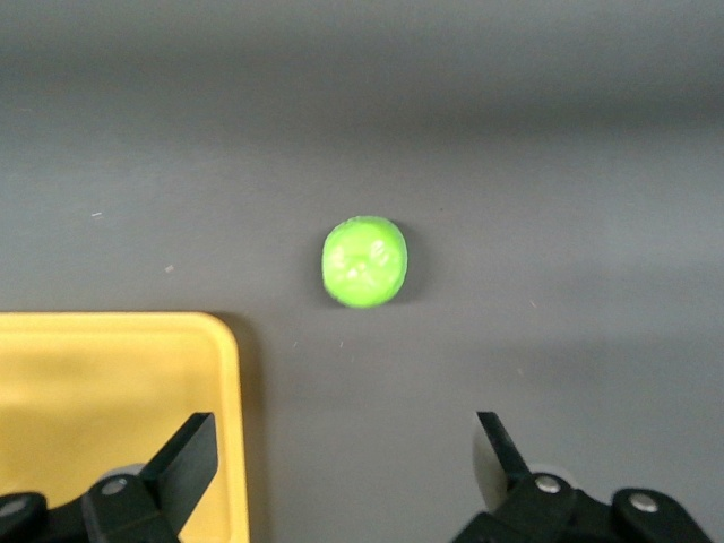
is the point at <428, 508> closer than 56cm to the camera yes
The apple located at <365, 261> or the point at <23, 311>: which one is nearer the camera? the apple located at <365, 261>
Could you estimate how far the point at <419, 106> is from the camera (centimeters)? 36.7cm
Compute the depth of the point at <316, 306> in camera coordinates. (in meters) 0.392m
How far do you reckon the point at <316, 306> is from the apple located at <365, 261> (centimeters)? 9.8cm
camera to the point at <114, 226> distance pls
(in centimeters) 38.8cm
